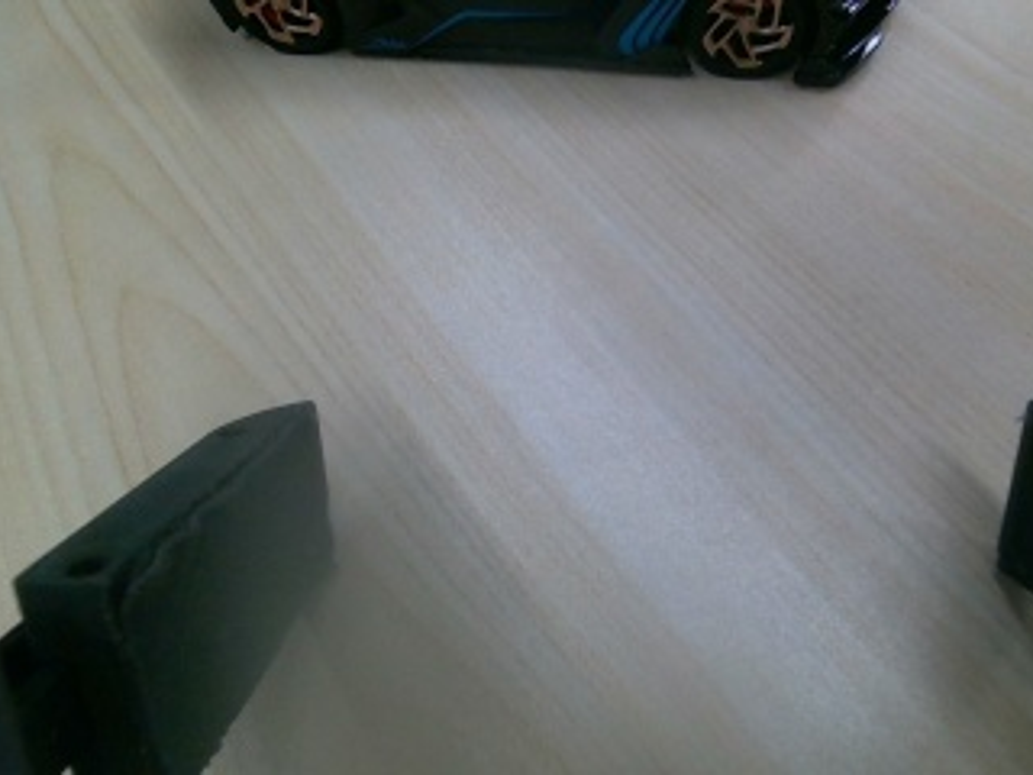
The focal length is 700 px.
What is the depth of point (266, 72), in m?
0.14
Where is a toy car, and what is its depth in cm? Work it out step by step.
Pixel: (750, 40)
Edges: (266, 43), (876, 43)
Apparent span = 876 - 266 = 610 px
True span: about 12.3 cm
Depth = focal length * true span / apparent span = 700 * 12.3 / 610 = 14.1 cm
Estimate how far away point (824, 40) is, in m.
0.13
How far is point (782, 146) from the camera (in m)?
0.13
